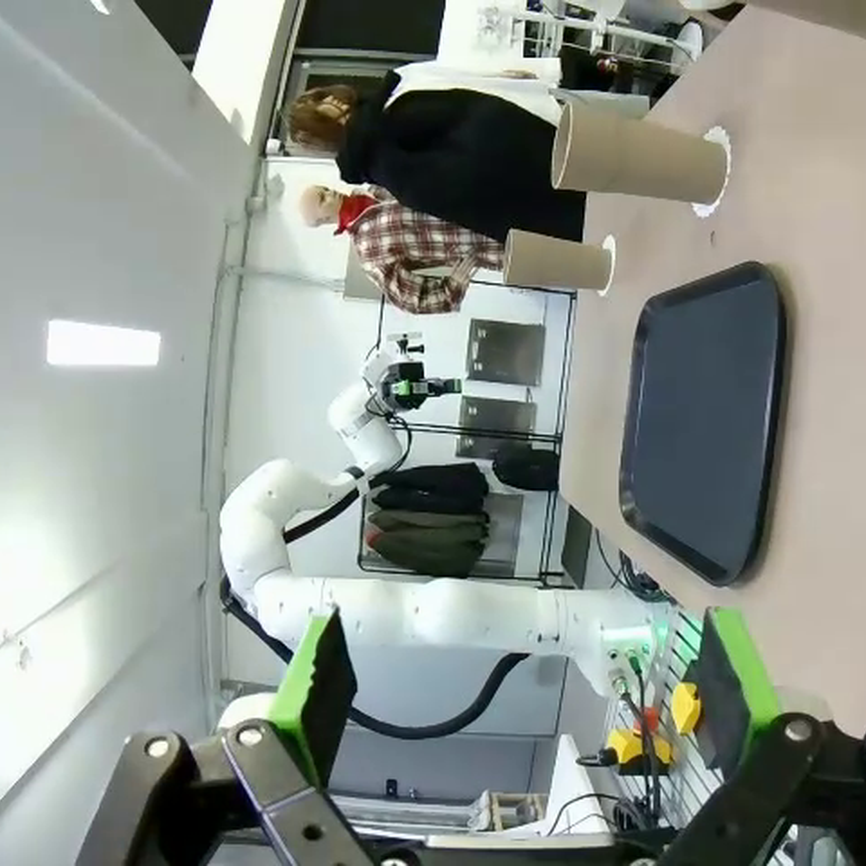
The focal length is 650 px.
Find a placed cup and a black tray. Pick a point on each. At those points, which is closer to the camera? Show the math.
Placed cup: pixel (536, 260), depth: about 93.3 cm
Black tray: pixel (702, 424), depth: about 59.1 cm
Depths: 59.1 < 93.3
Closer to the camera: black tray
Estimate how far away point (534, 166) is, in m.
1.80
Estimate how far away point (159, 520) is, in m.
3.35
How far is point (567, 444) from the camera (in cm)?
116.8
